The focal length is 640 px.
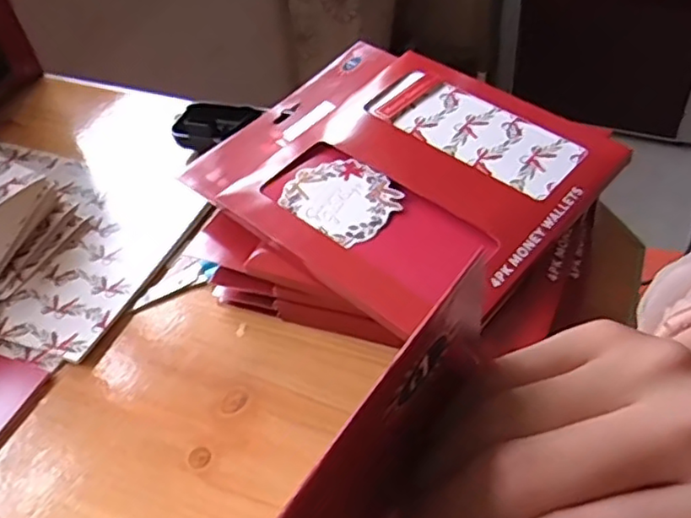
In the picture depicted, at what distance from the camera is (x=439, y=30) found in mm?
1886

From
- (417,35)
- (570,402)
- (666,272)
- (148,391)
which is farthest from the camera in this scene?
(417,35)

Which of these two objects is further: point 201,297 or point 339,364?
point 201,297

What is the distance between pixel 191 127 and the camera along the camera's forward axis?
0.545m

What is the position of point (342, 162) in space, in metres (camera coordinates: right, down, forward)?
(-0.002, -0.062, 0.412)

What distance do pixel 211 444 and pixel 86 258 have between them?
0.190 meters

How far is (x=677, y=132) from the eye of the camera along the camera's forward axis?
1.711 meters

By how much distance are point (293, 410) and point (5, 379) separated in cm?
23.8

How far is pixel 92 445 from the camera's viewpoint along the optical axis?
0.382 meters

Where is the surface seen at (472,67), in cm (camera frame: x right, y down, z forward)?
(38.9, -58.8, 194.0)

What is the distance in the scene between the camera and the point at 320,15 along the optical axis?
5.114ft

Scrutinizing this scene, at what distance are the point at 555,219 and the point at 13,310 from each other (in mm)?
366

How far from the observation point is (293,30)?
155.0 centimetres

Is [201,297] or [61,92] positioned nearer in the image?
[201,297]

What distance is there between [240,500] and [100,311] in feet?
0.568

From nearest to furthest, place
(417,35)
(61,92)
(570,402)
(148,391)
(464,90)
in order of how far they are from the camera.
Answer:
1. (570,402)
2. (148,391)
3. (464,90)
4. (61,92)
5. (417,35)

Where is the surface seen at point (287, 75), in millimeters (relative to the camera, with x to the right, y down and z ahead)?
(-143, -455, 1595)

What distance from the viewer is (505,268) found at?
0.350 meters

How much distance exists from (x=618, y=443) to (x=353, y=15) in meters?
1.603

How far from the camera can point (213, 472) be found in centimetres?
36.3

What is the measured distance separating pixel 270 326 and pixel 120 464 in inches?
4.75

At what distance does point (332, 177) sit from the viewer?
40.6 cm

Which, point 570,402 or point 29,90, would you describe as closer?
point 570,402
